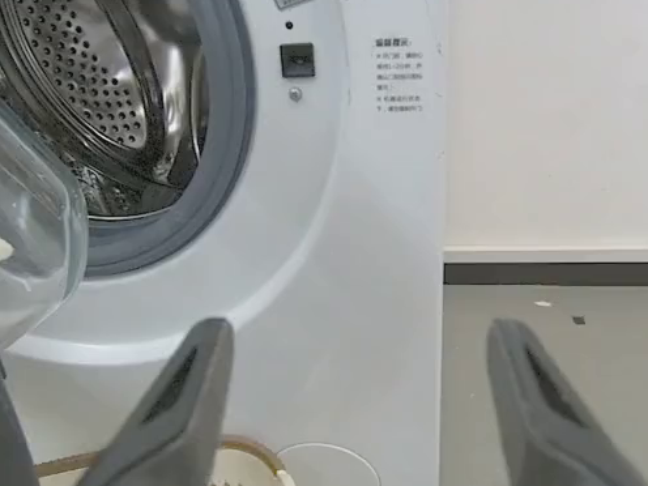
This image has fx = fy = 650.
What is the distance between the camera and the point at (612,17)? Reply in plain English.
Answer: About 86 cm from the camera.
What is the depth value of the point at (150,143)? Reply in plain English.
Answer: It's roughly 91 cm from the lens.
how far away is the point at (417,393) from the camera in this shot
Reply in plain English.
Answer: 54 cm, roughly.
Depth to the point at (576,0), please. Reply in plain English.
Answer: Around 86 cm.
hey which is further back, the point at (230,76) or the point at (621,331)
Reply in plain English.
Answer: It would be the point at (621,331).
From the camera, how far is the point at (572,200)? Reply in plain English.
Answer: Estimated at 97 cm.
